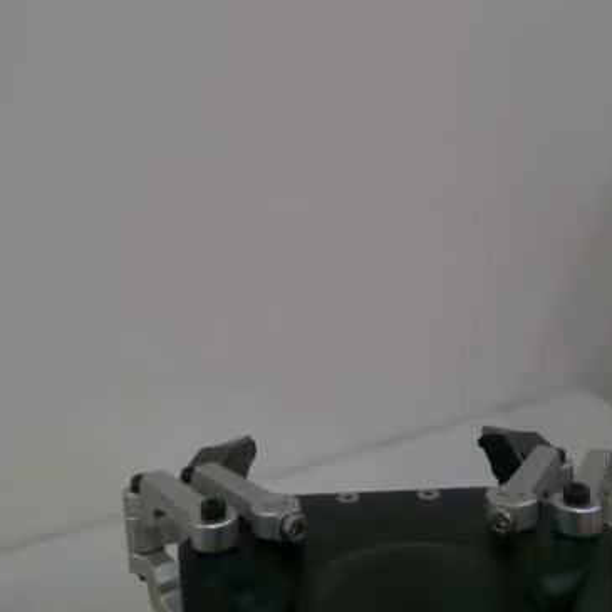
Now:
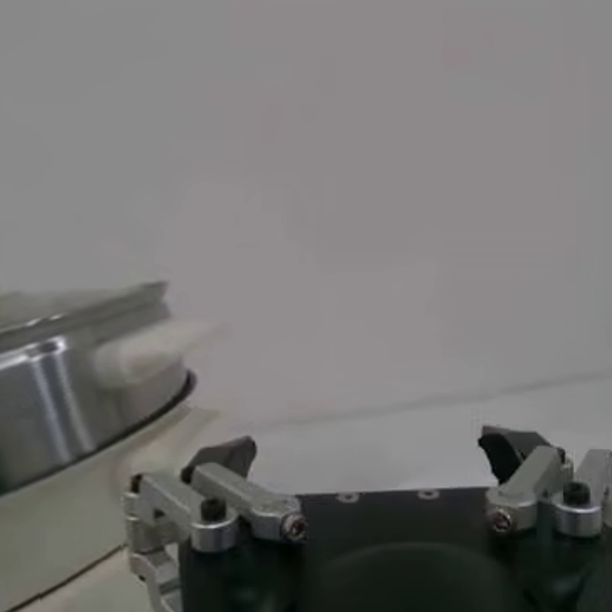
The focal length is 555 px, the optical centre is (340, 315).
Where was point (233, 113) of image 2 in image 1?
[17, 168]
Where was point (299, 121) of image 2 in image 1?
[96, 175]
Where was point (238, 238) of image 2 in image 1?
[40, 311]
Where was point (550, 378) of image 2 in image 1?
[402, 430]
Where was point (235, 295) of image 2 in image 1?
[43, 376]
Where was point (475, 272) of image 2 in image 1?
[311, 328]
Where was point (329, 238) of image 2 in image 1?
[146, 303]
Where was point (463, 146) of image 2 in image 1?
[284, 195]
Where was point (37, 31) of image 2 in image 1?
out of view
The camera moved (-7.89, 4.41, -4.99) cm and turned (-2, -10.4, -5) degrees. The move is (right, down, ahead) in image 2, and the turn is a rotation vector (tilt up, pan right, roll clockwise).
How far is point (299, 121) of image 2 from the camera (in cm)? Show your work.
Same point in image 1: (96, 175)
Lens distortion: small
Corrected for the turn = (96, 175) rotated by (2, 10.4, 5) degrees = (220, 147)
Disparity in x = 220 − 299 = -79 px
Pixels from centre = 220 − 340 = -120 px
Depth = (focal length × move right − pixels from centre × move ahead) / disparity = (555 × (-7.89) − (-120) × (-4.99)) / (-79) = (-4378.95 − 598.8) / (-79) = -4977.75 / (-79) = 63.0 cm
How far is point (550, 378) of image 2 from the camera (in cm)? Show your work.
Same point in image 1: (402, 430)
Lens distortion: small
Corrected for the turn = (402, 430) rotated by (2, 10.4, 5) degrees = (496, 423)
Disparity in x = 496 − 550 = -54 px
Pixels from centre = 496 − 340 = 156 px
Depth = (focal length × move right − pixels from centre × move ahead) / disparity = (555 × (-7.89) − 156 × (-4.99)) / (-54) = (-4378.95 − (-778.44)) / (-54) = -3600.51 / (-54) = 66.7 cm
